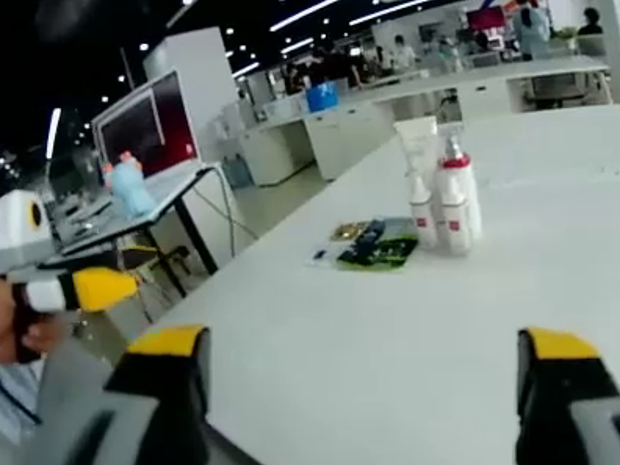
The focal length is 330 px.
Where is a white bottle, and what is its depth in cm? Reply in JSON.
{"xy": [421, 202], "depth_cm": 43.7}
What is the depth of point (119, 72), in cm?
418.2
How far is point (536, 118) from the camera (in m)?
0.947
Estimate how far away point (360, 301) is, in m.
0.404
